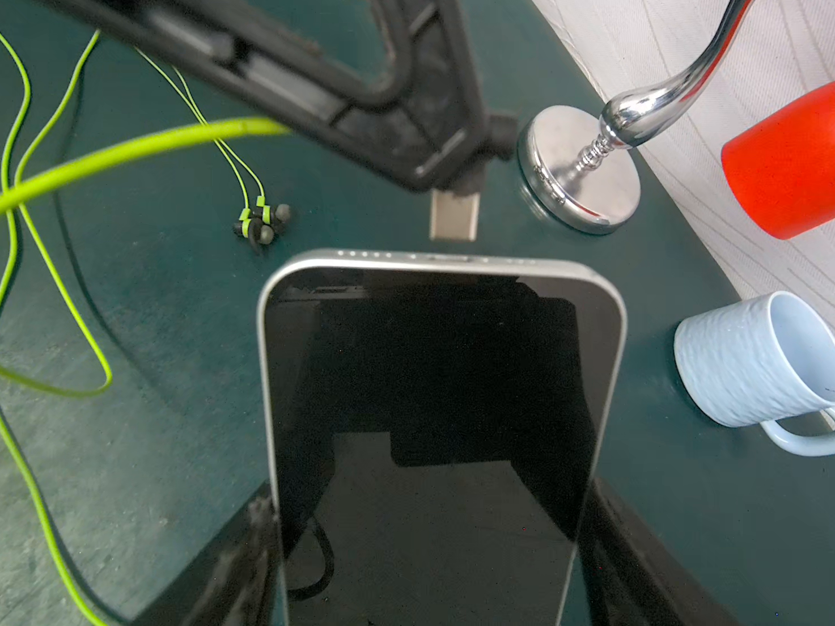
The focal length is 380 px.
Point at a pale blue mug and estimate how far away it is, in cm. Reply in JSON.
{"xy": [761, 363], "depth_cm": 31.8}
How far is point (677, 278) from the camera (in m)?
0.449
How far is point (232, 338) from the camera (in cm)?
24.6
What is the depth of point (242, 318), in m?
0.253
